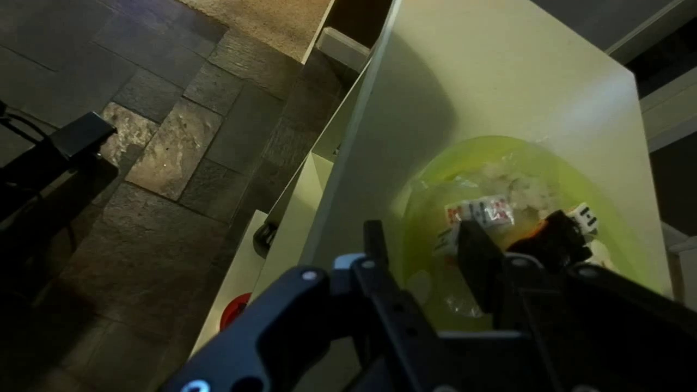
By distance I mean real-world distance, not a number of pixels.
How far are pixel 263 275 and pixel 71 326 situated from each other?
0.60 m

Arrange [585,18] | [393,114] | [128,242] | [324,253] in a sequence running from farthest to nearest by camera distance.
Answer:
[585,18] → [128,242] → [393,114] → [324,253]

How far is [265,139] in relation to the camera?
3.928 ft

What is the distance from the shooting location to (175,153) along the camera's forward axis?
42.36 inches

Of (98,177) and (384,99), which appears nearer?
(384,99)

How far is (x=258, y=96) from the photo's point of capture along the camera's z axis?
125.8 cm

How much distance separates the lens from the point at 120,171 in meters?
1.11

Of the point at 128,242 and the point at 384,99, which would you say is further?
the point at 128,242

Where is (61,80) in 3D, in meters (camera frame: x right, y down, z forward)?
(-0.833, -0.342, 1.151)

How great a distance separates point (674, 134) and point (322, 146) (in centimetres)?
130.4

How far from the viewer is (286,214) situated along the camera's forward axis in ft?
1.84

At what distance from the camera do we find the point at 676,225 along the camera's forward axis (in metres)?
1.70

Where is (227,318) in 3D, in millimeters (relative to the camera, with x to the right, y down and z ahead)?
(-224, 216, 720)

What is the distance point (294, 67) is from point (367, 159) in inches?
48.79

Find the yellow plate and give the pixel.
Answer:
(577, 177)

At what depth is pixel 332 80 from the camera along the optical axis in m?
1.23

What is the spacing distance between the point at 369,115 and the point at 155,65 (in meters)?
1.29

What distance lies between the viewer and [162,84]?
49.82 inches
